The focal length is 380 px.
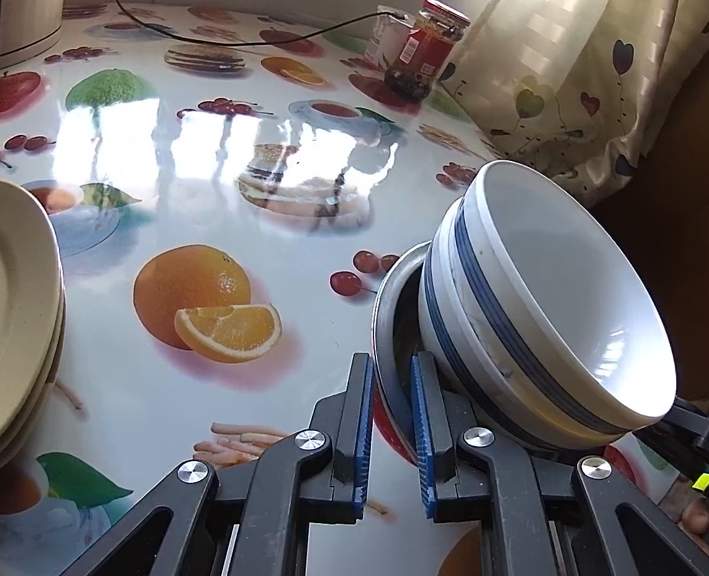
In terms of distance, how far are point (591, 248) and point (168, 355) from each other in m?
0.201

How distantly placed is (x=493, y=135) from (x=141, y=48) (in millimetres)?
566

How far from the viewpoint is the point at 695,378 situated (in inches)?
26.69

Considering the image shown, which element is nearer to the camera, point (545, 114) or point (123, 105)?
point (123, 105)

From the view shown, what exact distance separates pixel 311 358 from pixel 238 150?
17.0 centimetres

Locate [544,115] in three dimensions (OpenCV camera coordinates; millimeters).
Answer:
(314, -287, 533)

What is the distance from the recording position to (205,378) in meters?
0.166

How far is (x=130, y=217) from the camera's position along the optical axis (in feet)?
0.643

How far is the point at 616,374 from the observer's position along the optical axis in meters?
0.125

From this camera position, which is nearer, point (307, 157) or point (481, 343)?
point (481, 343)

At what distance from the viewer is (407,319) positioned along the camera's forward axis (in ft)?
0.416

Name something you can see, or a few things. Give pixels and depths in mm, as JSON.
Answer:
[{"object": "jar", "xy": [422, 50], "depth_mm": 397}, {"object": "wider metal bowl", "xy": [391, 298], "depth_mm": 126}, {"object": "table", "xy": [217, 199], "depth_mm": 231}]

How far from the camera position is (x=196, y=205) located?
0.724 feet

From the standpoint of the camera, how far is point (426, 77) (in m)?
0.429

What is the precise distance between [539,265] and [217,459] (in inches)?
6.35

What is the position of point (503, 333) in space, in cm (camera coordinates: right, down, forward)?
(3.7, 1.2, 8.9)

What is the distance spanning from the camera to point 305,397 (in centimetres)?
17.9

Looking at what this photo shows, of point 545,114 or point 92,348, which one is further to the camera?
point 545,114
